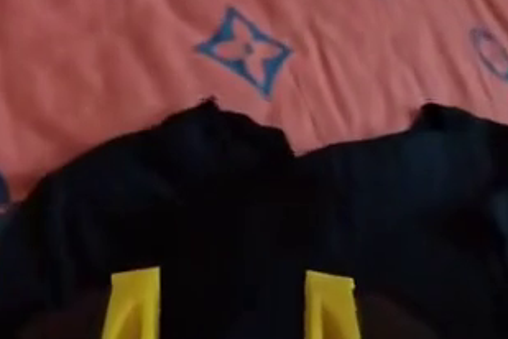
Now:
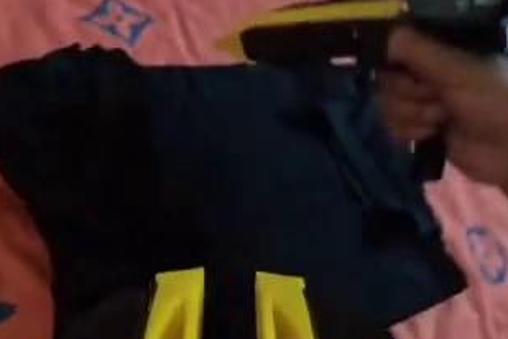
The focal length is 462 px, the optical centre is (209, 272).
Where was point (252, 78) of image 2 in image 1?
[414, 155]
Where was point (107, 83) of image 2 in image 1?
[260, 184]
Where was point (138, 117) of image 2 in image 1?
[301, 240]
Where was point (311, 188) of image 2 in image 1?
[471, 314]
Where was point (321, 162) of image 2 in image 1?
[481, 275]
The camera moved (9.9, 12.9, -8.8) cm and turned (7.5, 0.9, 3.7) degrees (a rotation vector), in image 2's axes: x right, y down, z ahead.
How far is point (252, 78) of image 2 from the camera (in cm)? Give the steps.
Match in image 1: (414, 155)
Lens distortion: too large to triangulate
Depth ≈ 41.0 cm
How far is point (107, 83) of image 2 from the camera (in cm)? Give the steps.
Match in image 1: (260, 184)
Lens distortion: too large to triangulate
Depth ≈ 33.2 cm
